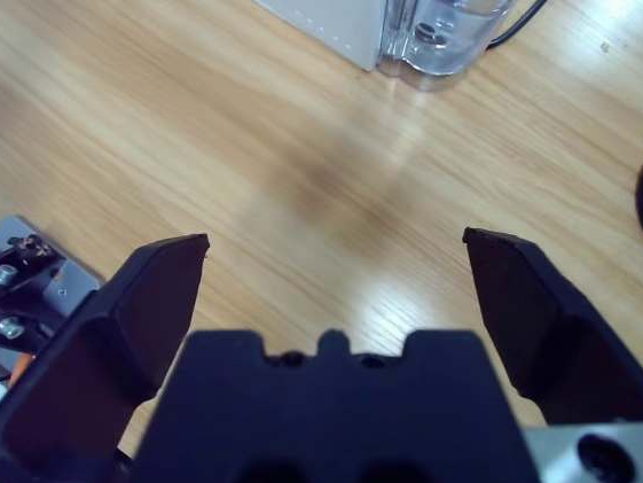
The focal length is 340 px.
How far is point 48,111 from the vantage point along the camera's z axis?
30.9cm

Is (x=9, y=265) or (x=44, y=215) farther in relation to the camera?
(x=44, y=215)

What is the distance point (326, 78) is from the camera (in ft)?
0.952

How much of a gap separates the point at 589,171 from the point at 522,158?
0.180 feet

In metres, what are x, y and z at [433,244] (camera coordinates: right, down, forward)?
(0.091, 0.003, 0.274)

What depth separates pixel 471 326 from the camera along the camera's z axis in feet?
0.875

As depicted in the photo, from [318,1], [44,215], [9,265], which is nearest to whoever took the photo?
[318,1]

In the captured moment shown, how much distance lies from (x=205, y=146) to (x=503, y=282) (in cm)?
26.6

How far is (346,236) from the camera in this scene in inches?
11.02

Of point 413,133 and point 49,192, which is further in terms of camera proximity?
point 49,192

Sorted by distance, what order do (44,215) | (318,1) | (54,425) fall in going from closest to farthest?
(54,425) < (318,1) < (44,215)

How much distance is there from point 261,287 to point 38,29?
31.4cm

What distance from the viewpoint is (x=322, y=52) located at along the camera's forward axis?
0.292 metres

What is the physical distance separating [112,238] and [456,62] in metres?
0.305

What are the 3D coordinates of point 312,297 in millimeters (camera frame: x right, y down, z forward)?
(-7, 46, 279)

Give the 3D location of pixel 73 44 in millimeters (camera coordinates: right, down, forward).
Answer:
(-220, -176, 311)

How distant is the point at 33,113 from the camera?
31.0 centimetres

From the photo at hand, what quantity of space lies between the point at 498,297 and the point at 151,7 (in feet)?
1.197

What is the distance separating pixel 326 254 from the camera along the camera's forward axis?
0.280 m

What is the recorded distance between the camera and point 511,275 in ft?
0.297

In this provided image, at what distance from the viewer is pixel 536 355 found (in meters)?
0.077

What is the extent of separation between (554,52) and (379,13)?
0.541 feet

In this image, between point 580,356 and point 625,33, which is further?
point 625,33
